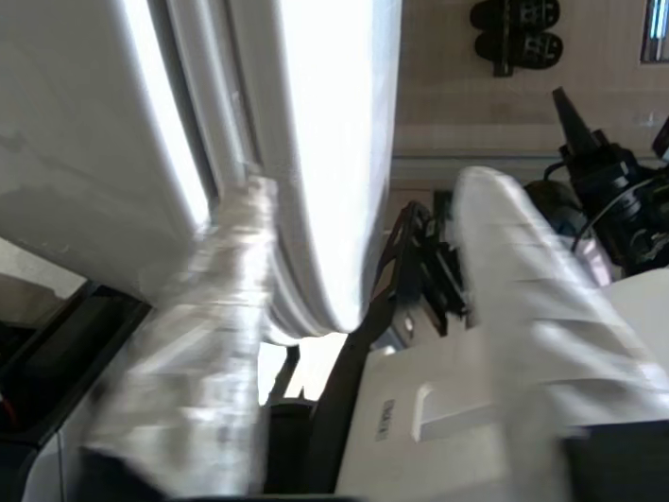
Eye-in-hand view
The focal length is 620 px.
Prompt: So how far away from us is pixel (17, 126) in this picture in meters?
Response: 0.199 m

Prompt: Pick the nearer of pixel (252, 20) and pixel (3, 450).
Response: Pixel (252, 20)

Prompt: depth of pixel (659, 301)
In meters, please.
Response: 0.393 m

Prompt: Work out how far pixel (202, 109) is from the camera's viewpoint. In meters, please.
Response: 0.179 m

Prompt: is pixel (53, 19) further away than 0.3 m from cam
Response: No

